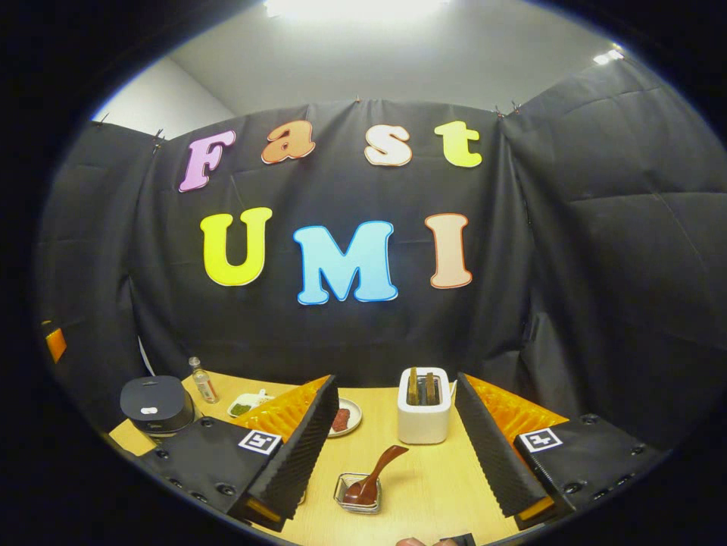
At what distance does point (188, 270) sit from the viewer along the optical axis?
2.715ft

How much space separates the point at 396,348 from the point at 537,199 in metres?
0.881

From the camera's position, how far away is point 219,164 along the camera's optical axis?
2.686 feet

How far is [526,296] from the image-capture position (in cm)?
82.7

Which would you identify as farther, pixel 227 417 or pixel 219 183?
pixel 219 183

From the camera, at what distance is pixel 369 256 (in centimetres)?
84.5

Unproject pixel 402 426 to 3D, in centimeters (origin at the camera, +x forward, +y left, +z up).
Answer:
(45.2, -7.6, -40.2)

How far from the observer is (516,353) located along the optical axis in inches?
31.53

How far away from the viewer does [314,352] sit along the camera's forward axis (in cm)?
86.6

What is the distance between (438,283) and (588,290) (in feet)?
1.818

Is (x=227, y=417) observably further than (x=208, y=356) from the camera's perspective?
No

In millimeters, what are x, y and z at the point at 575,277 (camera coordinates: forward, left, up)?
(582, -702, -11)

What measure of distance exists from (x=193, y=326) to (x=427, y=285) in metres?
1.006

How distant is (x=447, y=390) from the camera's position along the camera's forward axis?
0.488 meters

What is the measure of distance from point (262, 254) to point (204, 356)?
0.603 metres

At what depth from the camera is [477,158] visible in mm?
854
